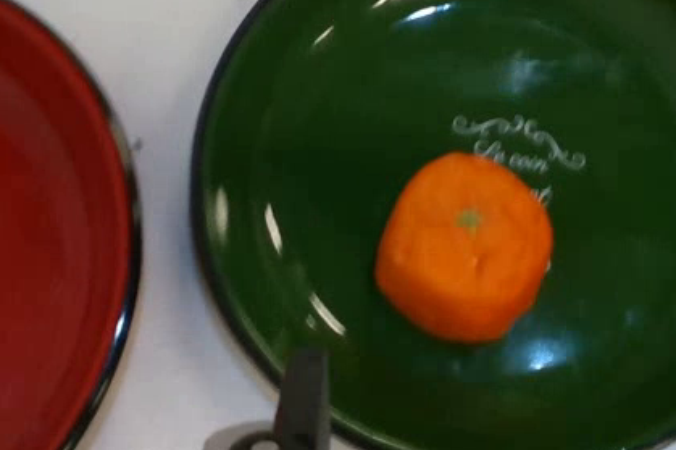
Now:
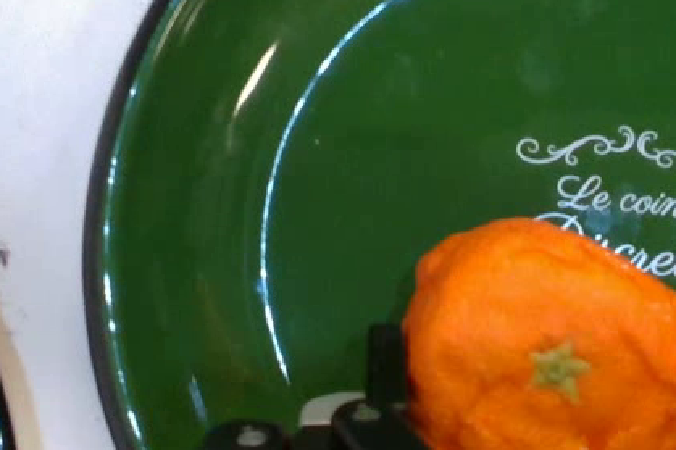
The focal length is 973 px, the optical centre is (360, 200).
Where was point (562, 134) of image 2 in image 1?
[480, 116]
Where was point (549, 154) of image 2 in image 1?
[471, 128]
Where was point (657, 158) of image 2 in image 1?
[535, 136]
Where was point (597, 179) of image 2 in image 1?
[498, 144]
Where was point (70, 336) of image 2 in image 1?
[172, 197]
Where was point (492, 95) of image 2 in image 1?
[442, 90]
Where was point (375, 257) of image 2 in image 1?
[360, 172]
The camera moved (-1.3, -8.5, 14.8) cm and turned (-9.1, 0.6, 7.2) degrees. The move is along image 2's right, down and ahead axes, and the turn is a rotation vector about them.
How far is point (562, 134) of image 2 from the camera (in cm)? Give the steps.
Same point in image 1: (480, 116)
Lens distortion: small
With the camera's turn undone = (480, 116) rotated by (9.1, -0.6, -7.2) degrees = (451, -57)
Parallax in y = -57 - 134 = -191 px
Pixels from centre = -57 - 200 = -257 px
Depth = (focal length · move down - pixels from centre · move ahead) / parallax = (973 · (-8.5) - (-257) · 14.8) / (-191) = (-8270.5 - (-3803.6)) / (-191) = -4466.9 / (-191) = 23.4 cm
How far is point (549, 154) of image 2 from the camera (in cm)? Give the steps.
Same point in image 1: (471, 128)
Lens distortion: small
With the camera's turn undone = (471, 128) rotated by (9.1, -0.6, -7.2) degrees = (443, -43)
Parallax in y = -43 - 154 = -197 px
Pixels from centre = -43 - 200 = -243 px
Depth = (focal length · move down - pixels from centre · move ahead) / parallax = (973 · (-8.5) - (-243) · 14.8) / (-197) = (-8270.5 - (-3596.4)) / (-197) = -4674.1 / (-197) = 23.7 cm
